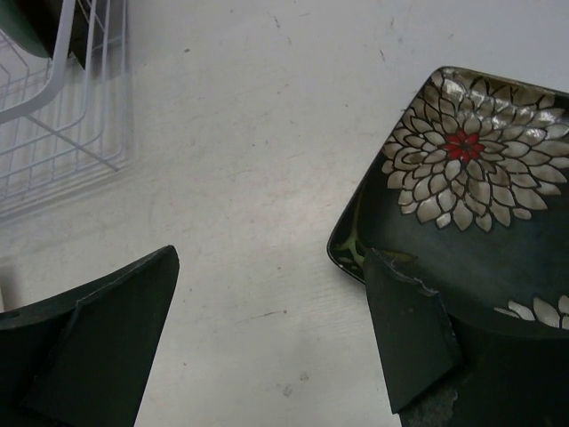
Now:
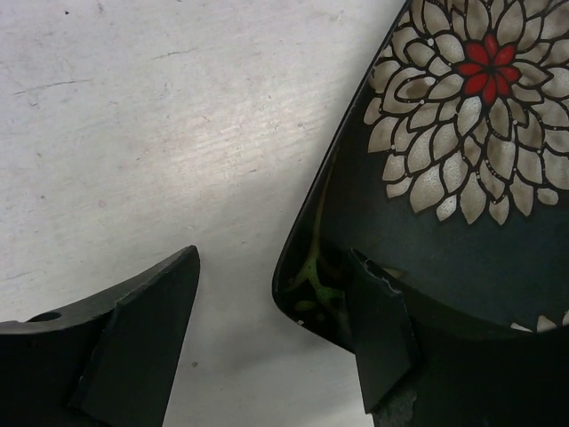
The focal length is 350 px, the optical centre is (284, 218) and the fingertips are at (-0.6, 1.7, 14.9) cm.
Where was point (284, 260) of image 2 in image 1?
[334, 234]
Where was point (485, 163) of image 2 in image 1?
[469, 194]
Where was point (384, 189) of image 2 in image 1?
[399, 209]
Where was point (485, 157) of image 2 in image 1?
[468, 191]
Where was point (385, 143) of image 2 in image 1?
[398, 184]
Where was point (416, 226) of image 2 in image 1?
[423, 230]
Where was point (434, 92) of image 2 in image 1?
[427, 159]
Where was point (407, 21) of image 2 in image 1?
[402, 126]
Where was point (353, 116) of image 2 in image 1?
[374, 167]
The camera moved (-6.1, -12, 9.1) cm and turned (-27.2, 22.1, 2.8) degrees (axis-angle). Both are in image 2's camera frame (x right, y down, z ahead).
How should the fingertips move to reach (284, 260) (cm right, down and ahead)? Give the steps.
Match in image 1: (334, 234)
Lens distortion: small
Without the rotation = (334, 234) rotated by (27.2, -22.1, -2.8) degrees = (188, 55)
Parallax in y = 55 - 260 = -205 px
Pixels from centre = 55 - 218 = -163 px
Depth = (focal length * move down - pixels from centre * move ahead) / parallax = (350 * (-12) - (-163) * 9.1) / (-205) = (-4200 - (-1483.3)) / (-205) = -2716.7 / (-205) = 13.3 cm
Right of the camera = (x - centre x) * depth / focal length = (284 - 284) * 13.3 / 350 = 0.0 cm
Down from the camera = (y - centre y) * depth / focal length = (260 - 218) * 13.3 / 350 = 1.6 cm
From the fingertips = (right, down, depth) - fingertips = (0.0, 1.6, 13.3) - (-0.6, 1.7, 14.9) = (0.6, -0.1, -1.6) cm
Between the fingers? maybe
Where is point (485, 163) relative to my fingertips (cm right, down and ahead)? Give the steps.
Match in image 1: (469, 194)
Lens distortion: small
Without the rotation = (469, 194) rotated by (27.2, -22.1, -2.8) degrees = (327, 13)
Parallax in x = 327 - 485 = -158 px
Pixels from centre = 327 - 284 = 43 px
Depth = (focal length * move right - pixels from centre * move ahead) / parallax = (350 * (-6.1) - 43 * 9.1) / (-158) = (-2135 - 391.3) / (-158) = -2526.3 / (-158) = 16.0 cm
Right of the camera = (x - centre x) * depth / focal length = (485 - 284) * 16.0 / 350 = 9.2 cm
Down from the camera = (y - centre y) * depth / focal length = (163 - 218) * 16.0 / 350 = -2.5 cm
From the fingertips = (right, down, depth) - fingertips = (9.2, -2.5, 16.0) - (-0.6, 1.7, 14.9) = (9.8, -4.2, 1.1) cm
Between the fingers? no
